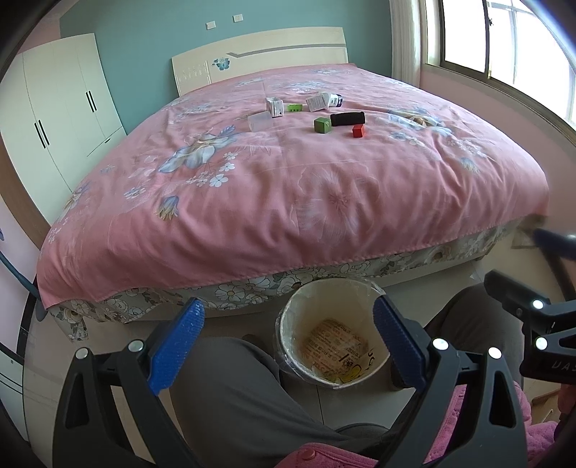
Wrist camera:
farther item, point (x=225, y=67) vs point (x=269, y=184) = Point (x=225, y=67)
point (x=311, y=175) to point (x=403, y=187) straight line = 16.1cm
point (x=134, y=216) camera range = 33.2cm
